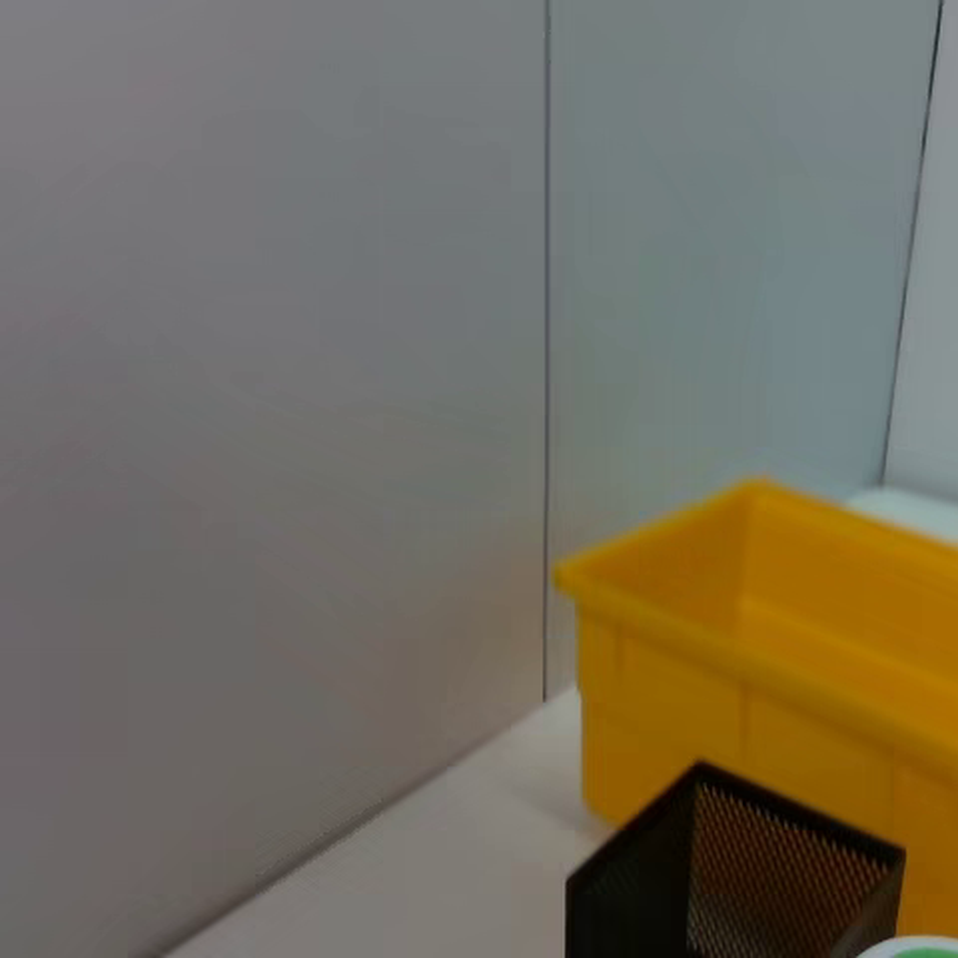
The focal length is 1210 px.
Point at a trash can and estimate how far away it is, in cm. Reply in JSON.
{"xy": [879, 661], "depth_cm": 55.5}
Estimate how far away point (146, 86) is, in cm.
36.6
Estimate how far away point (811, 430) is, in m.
0.81
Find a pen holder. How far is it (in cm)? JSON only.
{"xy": [729, 887], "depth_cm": 39.8}
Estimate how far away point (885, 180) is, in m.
0.81
